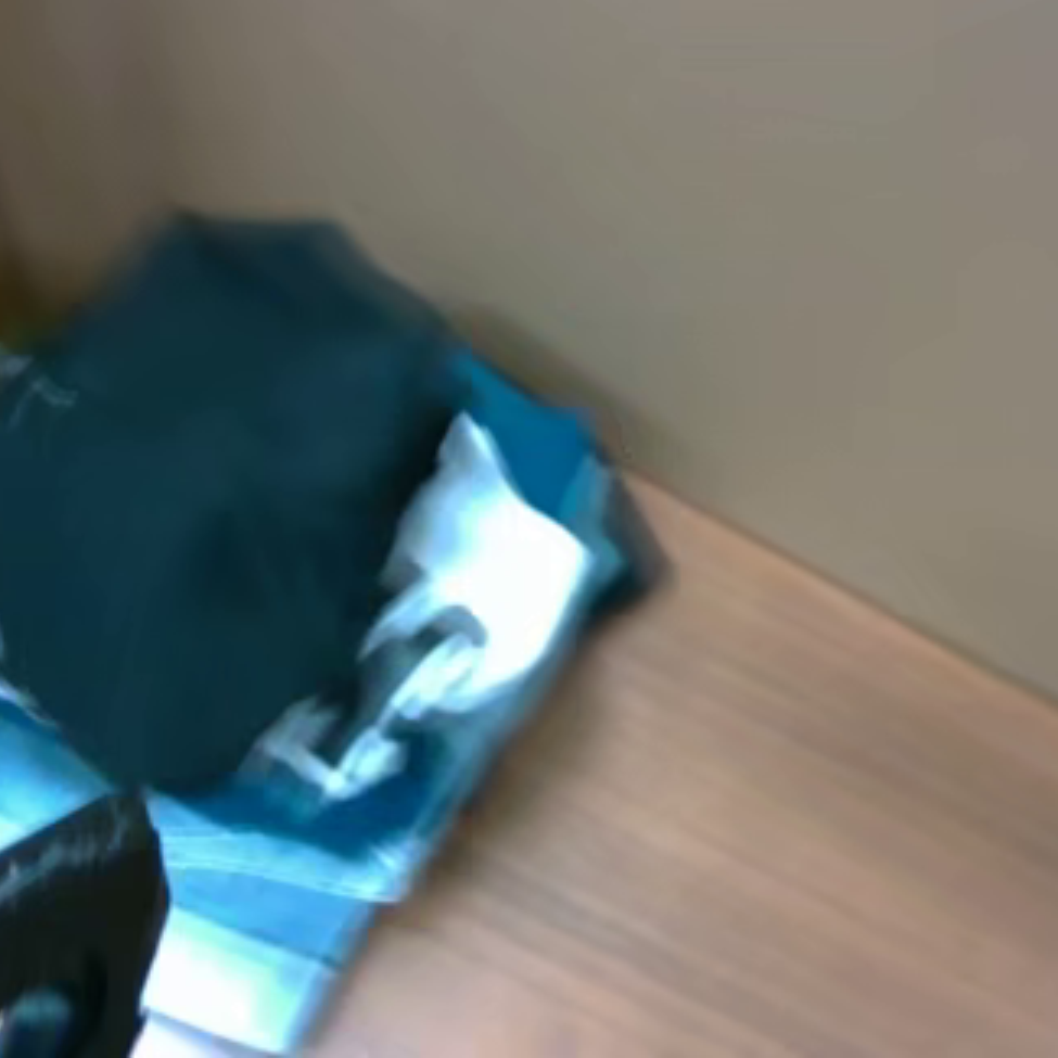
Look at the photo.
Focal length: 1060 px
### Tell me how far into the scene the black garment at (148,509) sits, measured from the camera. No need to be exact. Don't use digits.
Thirty-five centimetres

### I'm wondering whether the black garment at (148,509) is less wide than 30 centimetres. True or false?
True

